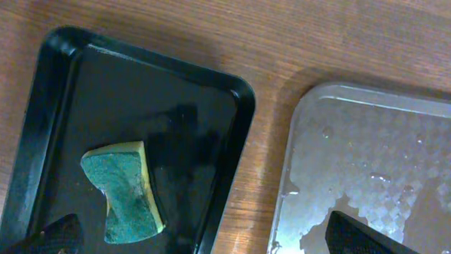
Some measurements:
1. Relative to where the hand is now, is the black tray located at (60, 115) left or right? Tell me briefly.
For the black tray located at (60, 115), it's left.
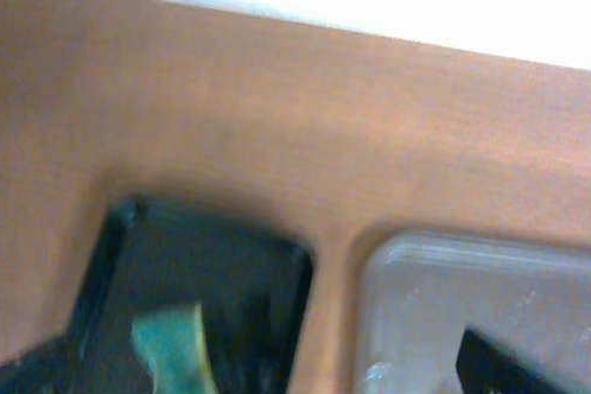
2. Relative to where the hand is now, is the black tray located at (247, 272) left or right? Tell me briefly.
For the black tray, it's left.
